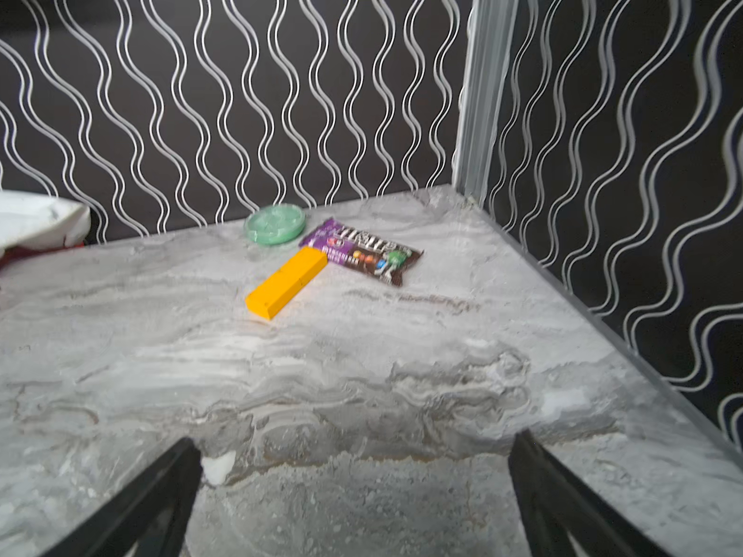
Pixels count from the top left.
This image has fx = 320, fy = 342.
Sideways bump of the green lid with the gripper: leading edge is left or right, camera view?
left
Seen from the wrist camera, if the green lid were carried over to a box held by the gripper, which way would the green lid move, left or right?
right
